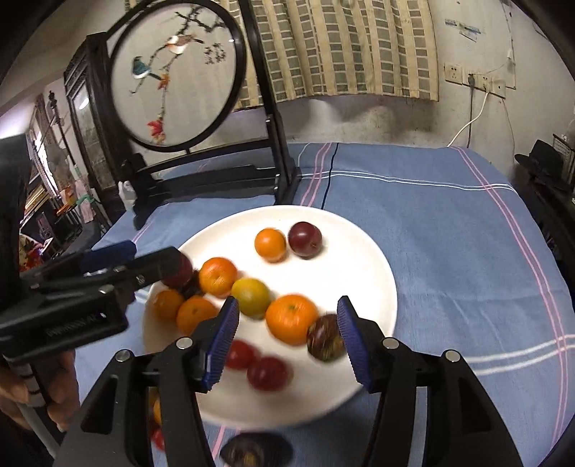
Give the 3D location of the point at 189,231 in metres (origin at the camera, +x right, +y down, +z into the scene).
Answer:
(-0.170, -0.023, 0.350)

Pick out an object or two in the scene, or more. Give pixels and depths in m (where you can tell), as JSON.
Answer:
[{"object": "white plate", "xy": [370, 259], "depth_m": 0.209}, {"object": "orange", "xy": [270, 244], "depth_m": 0.240}, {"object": "dark fruit", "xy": [255, 451]}]

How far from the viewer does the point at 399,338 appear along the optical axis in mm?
166

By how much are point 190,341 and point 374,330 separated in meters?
0.08

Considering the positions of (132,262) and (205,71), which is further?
(205,71)

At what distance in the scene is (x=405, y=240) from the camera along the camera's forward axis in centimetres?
24.6

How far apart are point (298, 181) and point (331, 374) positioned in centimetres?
32.1

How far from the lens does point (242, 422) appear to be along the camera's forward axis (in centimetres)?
11.3

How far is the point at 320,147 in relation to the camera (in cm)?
49.0

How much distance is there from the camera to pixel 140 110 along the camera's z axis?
283 millimetres

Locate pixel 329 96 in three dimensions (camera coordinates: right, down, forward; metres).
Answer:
(0.172, -0.631, 0.778)

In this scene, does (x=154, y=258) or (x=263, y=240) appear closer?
(x=154, y=258)

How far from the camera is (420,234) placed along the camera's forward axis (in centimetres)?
24.8

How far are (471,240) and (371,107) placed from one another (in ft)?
2.63

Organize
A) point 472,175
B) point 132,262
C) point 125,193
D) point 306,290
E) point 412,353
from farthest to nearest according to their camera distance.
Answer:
point 125,193 → point 472,175 → point 306,290 → point 132,262 → point 412,353

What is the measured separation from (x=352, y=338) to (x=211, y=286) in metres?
0.16

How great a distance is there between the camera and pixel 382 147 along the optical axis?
450 millimetres

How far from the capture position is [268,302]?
0.19m
